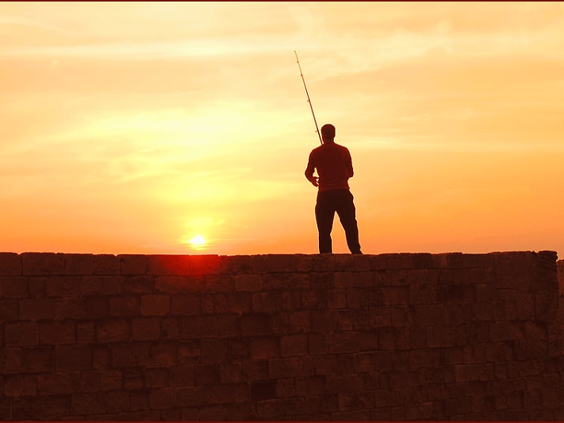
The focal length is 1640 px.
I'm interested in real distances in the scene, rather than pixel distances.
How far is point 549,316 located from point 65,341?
7604 mm

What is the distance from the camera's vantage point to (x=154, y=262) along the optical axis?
17860mm

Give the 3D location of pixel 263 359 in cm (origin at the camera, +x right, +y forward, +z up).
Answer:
(-21, 1870, -169)

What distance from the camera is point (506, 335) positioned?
70.4ft

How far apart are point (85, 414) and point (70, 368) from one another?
51 cm

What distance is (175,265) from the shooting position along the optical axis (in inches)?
711

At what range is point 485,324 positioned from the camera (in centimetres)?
2114

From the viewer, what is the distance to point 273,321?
61.6 ft

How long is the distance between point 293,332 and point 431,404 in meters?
2.43

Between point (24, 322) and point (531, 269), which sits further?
point (531, 269)

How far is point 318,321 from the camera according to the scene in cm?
1920

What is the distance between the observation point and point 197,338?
18141 millimetres

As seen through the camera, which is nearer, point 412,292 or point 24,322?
point 24,322

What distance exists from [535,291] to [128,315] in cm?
658

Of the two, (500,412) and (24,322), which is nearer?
(24,322)

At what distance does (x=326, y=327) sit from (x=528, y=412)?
3921 mm

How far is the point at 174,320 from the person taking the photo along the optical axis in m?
18.0

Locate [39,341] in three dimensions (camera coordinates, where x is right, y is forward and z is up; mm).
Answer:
(-2520, 17002, -1351)

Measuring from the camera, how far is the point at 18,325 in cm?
1688

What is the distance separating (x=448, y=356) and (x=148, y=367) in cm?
454

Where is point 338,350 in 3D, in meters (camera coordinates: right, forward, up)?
(0.67, 19.39, -1.64)
